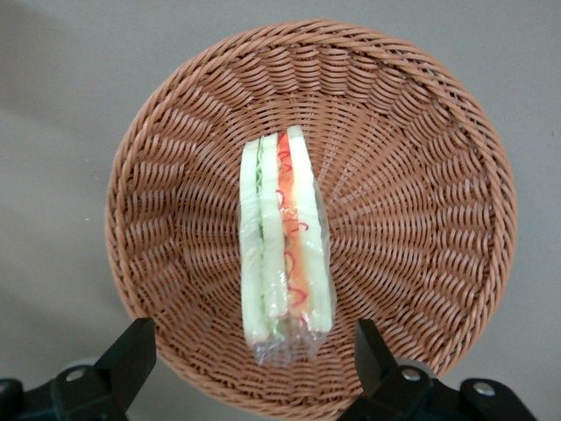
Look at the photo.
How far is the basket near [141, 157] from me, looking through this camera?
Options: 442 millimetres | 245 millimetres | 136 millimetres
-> 245 millimetres
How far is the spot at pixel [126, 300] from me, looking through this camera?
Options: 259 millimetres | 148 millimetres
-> 259 millimetres
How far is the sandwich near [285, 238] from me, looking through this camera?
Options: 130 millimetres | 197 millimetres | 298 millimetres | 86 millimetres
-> 197 millimetres
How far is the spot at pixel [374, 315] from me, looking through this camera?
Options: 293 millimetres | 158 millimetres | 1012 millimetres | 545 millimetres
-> 293 millimetres
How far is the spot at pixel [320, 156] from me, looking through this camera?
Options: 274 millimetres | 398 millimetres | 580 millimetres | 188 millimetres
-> 274 millimetres
